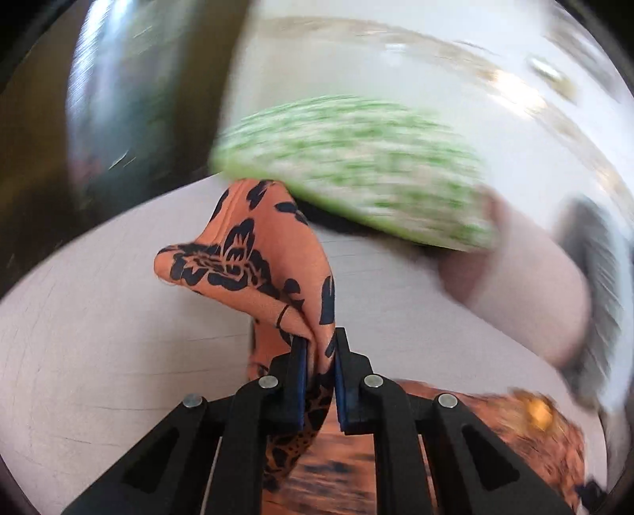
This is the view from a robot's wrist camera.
Between pixel [518, 290] and pixel [201, 86], which is nearer the lens?
Pixel [518, 290]

Figure out whether pixel [306, 191] or pixel [440, 138] is nearer the camera.
Pixel [440, 138]

Who is nearer to the camera, pixel [524, 235] or pixel [136, 410]?
Pixel [136, 410]

Pixel [524, 235] is how far from pixel [136, 410]? [inches]
Around 26.3 inches

How far apart, point to point, are pixel [201, 86] and pixel [314, 180]? [inches]
Around 25.7 inches

Depth to pixel [314, 180], please. [inches]
Around 13.9 inches

What's the length of the vector from pixel [440, 138] to pixel [306, 191]? [inches]
Around 8.8 inches

